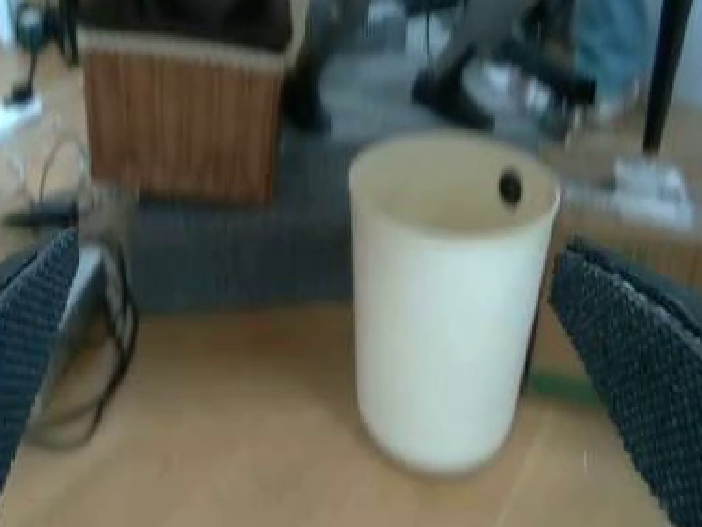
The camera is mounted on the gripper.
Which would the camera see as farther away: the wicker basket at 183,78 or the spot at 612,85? That would be the spot at 612,85.
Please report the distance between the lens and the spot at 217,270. Depth: 36.7 inches.
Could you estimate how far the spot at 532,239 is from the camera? Roughly 24.4 inches.
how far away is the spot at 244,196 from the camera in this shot Close to 36.9 inches.
